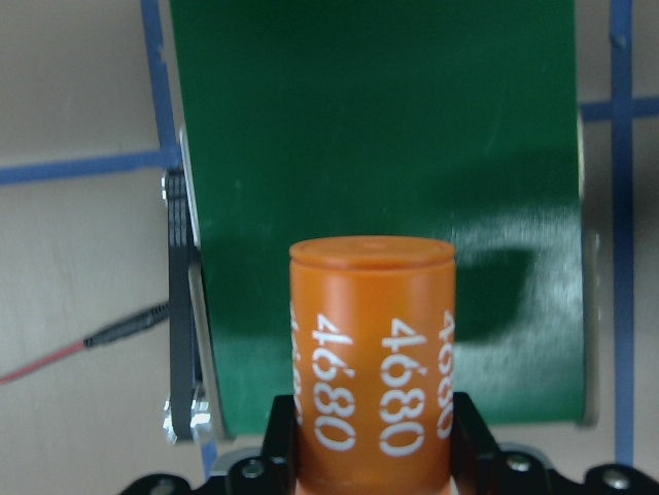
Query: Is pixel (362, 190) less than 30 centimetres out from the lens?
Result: yes
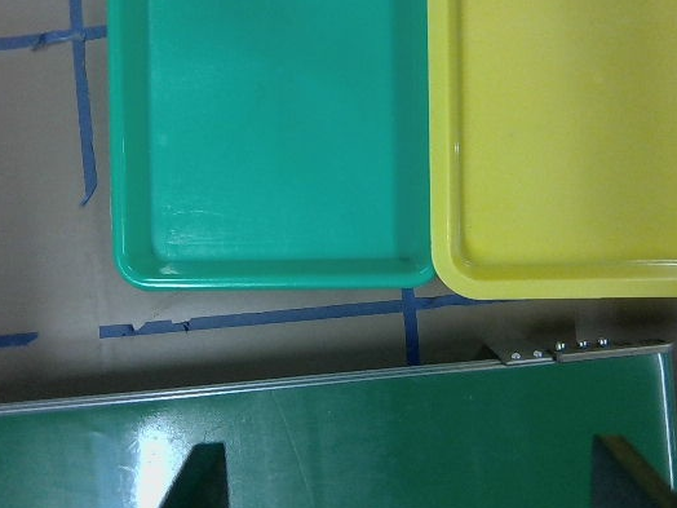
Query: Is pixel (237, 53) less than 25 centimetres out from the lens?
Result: no
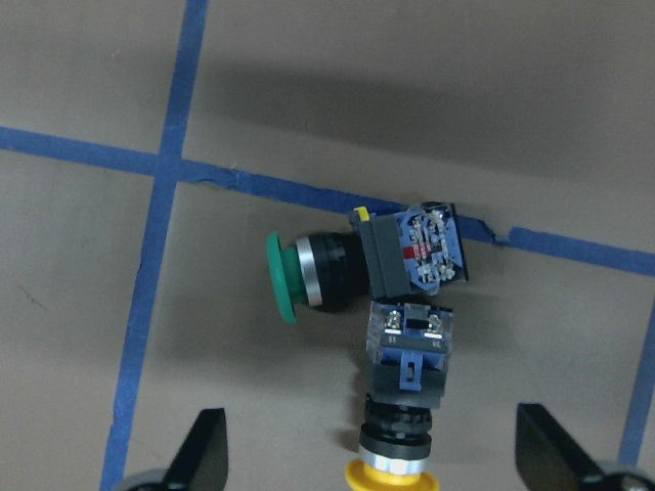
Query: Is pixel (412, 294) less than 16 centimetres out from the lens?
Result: no
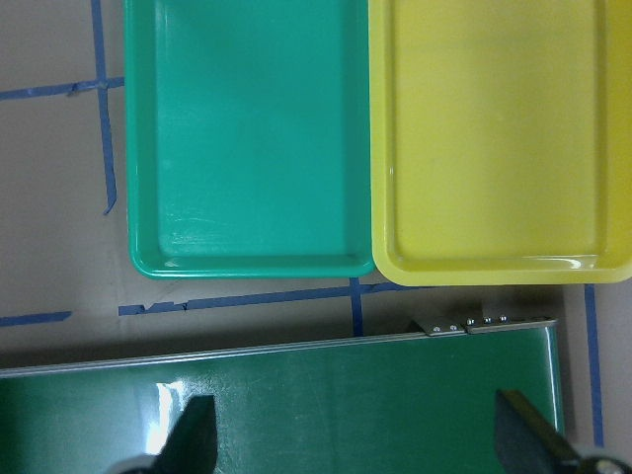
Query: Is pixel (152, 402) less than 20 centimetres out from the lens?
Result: no
